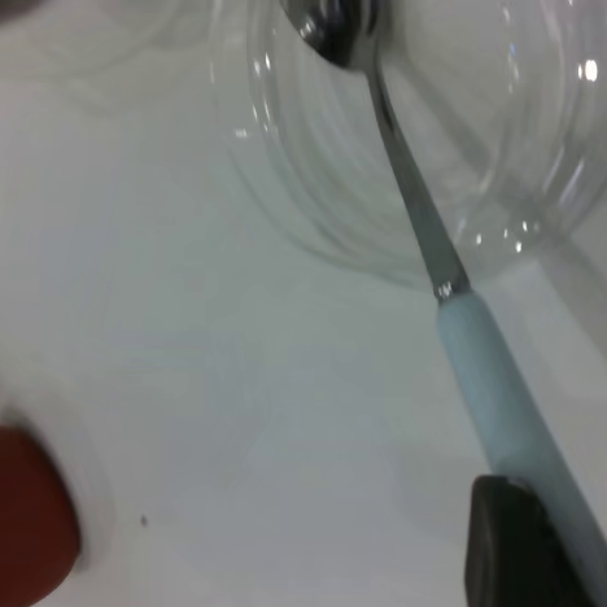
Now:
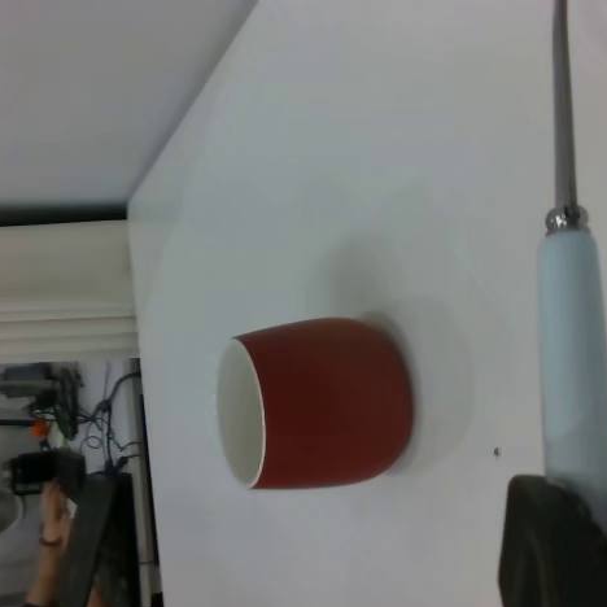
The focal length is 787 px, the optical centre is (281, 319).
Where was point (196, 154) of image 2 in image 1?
out of view
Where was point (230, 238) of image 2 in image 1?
out of view
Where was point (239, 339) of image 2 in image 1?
out of view
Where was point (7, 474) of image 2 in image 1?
out of view
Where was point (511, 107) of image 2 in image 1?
[18, 166]
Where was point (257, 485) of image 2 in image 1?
out of view
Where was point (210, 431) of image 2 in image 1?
out of view
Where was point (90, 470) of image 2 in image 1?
out of view
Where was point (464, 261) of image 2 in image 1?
[47, 335]
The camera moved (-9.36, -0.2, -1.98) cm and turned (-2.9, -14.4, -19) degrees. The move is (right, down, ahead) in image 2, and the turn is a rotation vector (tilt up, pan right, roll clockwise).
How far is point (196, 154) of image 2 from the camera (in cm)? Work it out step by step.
In image 1: out of view, so can't triangulate
Depth by eye: about 71.7 cm
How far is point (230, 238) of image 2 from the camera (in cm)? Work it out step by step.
In image 1: out of view, so can't triangulate
Depth by eye: about 65.1 cm
